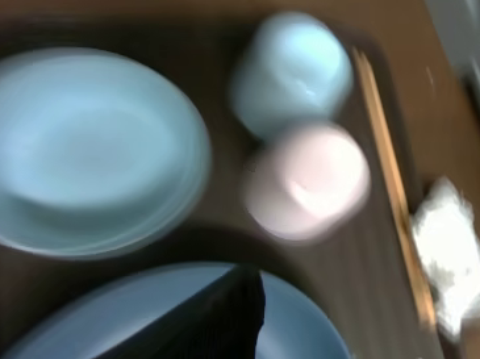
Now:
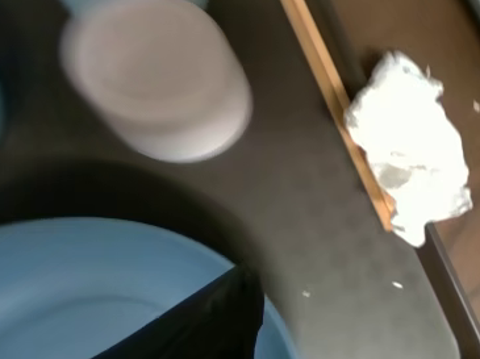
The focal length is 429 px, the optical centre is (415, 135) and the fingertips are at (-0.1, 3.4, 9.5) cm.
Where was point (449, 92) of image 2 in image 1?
[476, 217]
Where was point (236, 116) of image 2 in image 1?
[343, 215]
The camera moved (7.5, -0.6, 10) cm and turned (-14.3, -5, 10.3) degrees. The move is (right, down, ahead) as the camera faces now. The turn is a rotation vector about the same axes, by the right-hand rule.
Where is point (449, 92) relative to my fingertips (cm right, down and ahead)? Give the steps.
Same point in image 1: (476, 217)
Lens distortion: small
With the camera's turn undone = (476, 217) rotated by (14.3, 5, -10.3) degrees = (518, 94)
Parallax in x = 518 - 449 = 69 px
Pixels from centre = 518 - 415 = 103 px
Depth = (focal length * move right - pixels from centre * move ahead) / parallax = (429 * 7.5 - 103 * 10) / 69 = (3217.5 - 1030) / 69 = 2187.5 / 69 = 31.7 cm
Right of the camera = (x - centre x) * depth / focal length = (449 - 415) * 31.7 / 429 = 2.5 cm
Down from the camera = (y - centre y) * depth / focal length = (92 - 135) * 31.7 / 429 = -3.2 cm
Offset = (right, down, depth) - fingertips = (2.5, -3.2, 31.7) - (-0.1, 3.4, 9.5) = (2.6, -6.6, 22.2) cm
Between the fingers? no
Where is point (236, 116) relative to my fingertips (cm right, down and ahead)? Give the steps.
Same point in image 1: (343, 215)
Lens distortion: small
With the camera's turn undone = (343, 215) rotated by (14.3, 5, -10.3) degrees = (387, 115)
Parallax in x = 387 - 236 = 151 px
Pixels from centre = 387 - 415 = -28 px
Depth = (focal length * move right - pixels from centre * move ahead) / parallax = (429 * 7.5 - (-28) * 10) / 151 = (3217.5 - (-280)) / 151 = 3497.5 / 151 = 23.2 cm
Right of the camera = (x - centre x) * depth / focal length = (236 - 415) * 23.2 / 429 = -9.7 cm
Down from the camera = (y - centre y) * depth / focal length = (116 - 135) * 23.2 / 429 = -1.0 cm
Offset = (right, down, depth) - fingertips = (-9.7, -1.0, 23.2) - (-0.1, 3.4, 9.5) = (-9.6, -4.4, 13.7) cm
Between the fingers? no
